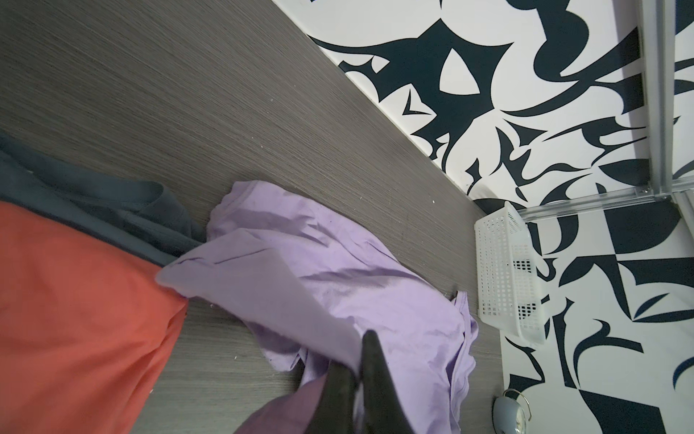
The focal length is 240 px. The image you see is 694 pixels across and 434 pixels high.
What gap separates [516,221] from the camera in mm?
761

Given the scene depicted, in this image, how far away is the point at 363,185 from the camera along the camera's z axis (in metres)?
0.45

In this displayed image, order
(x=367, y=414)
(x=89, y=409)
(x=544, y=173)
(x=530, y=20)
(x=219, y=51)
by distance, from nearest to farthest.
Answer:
(x=367, y=414), (x=89, y=409), (x=219, y=51), (x=530, y=20), (x=544, y=173)

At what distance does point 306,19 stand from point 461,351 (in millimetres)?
692

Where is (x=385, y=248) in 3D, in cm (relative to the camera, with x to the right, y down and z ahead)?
(7.0, 5.1, 43.3)

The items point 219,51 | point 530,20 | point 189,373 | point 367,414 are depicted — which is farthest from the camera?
point 530,20

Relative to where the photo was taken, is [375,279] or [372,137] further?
[372,137]

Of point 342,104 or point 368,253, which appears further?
point 342,104

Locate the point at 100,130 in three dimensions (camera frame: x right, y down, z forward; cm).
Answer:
(-22.4, -7.4, 22.7)

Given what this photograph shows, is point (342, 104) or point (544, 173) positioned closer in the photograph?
point (342, 104)

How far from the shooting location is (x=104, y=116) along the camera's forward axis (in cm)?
23.0

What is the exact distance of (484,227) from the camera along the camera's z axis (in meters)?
0.72

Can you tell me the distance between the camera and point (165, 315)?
0.640 ft

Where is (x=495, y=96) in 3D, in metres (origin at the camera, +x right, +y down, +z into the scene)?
(0.317, -0.241, 0.498)

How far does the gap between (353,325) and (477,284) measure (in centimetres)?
49.1

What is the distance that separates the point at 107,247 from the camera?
7.16 inches

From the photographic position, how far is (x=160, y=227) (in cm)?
22.8

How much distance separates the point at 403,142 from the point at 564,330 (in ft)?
2.24

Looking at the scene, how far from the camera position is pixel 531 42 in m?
0.40

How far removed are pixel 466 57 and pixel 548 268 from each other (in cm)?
67.7

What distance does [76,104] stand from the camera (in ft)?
0.72

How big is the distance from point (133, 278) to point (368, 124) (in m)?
0.43

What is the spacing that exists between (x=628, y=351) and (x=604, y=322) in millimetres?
67
